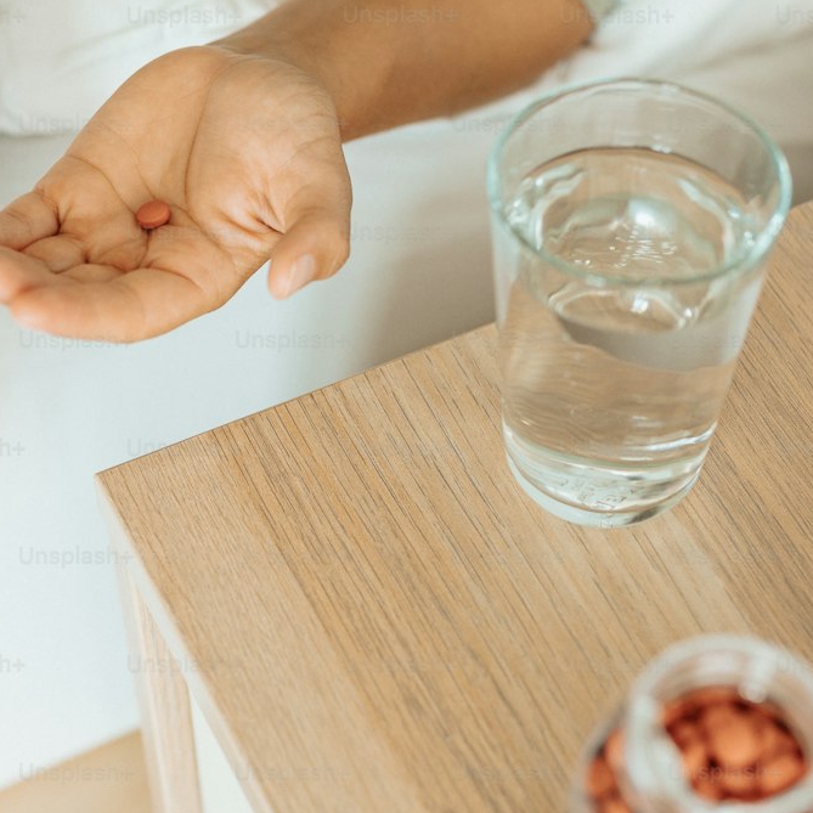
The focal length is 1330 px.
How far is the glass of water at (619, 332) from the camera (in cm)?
46.7
